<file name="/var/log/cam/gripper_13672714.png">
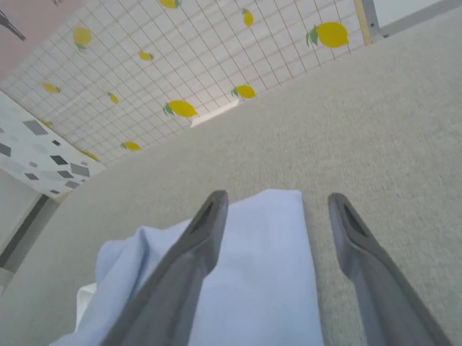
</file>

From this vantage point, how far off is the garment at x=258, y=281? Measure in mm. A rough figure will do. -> 170 mm
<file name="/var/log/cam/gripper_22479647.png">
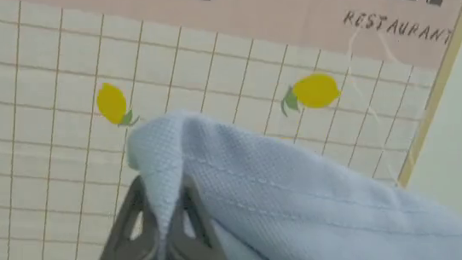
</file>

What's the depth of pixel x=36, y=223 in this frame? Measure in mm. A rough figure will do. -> 550 mm
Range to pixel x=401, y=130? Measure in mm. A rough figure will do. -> 694 mm
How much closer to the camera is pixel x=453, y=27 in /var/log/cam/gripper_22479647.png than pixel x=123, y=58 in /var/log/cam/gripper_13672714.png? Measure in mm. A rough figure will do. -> 252 mm
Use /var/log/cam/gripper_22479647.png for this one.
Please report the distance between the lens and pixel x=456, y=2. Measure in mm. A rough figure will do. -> 657 mm
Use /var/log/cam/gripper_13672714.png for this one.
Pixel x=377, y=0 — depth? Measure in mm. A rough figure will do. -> 788 mm
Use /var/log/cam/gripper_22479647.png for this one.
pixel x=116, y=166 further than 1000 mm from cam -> no
